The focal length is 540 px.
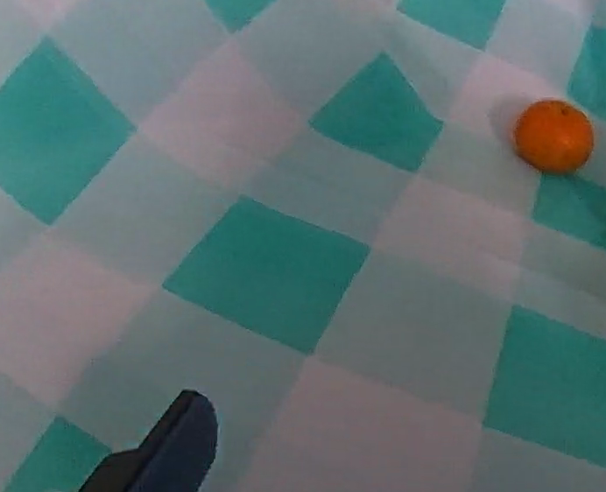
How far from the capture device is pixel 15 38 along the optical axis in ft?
0.58

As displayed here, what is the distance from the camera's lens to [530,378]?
165 millimetres

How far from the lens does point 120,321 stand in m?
0.17

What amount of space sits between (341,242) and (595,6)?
9.05 inches

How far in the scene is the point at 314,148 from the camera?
0.24m

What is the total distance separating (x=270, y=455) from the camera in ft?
0.46

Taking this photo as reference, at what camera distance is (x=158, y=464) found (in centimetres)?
8.8

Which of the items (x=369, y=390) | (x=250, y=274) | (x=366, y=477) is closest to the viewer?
(x=366, y=477)

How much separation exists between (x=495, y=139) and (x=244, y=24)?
0.472 feet

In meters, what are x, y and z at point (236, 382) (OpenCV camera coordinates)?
(-0.021, 0.040, 0.157)

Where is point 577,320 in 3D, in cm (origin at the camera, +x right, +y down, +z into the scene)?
(10.3, 2.9, 18.5)

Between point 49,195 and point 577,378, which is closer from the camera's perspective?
point 577,378

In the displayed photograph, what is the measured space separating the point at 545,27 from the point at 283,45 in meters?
0.17

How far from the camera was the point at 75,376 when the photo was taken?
0.499 ft

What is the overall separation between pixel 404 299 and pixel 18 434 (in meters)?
0.14

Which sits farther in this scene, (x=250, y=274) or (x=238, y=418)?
(x=250, y=274)

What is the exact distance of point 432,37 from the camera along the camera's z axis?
291 mm

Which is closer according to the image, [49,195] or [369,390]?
[369,390]

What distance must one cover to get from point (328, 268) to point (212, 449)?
3.80 inches

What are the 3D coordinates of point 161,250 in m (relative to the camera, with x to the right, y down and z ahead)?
(-0.052, 0.002, 0.192)

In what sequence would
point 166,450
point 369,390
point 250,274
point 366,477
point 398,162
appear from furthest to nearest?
1. point 398,162
2. point 250,274
3. point 369,390
4. point 366,477
5. point 166,450

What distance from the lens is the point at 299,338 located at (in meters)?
0.17

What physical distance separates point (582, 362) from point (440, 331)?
0.177 feet
